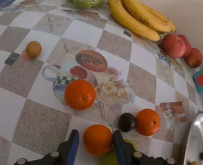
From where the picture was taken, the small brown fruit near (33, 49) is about 139 mm away.
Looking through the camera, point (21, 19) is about 177 mm away.
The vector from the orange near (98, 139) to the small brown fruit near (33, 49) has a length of 147 mm.
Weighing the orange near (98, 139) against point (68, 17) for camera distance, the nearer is the orange near (98, 139).
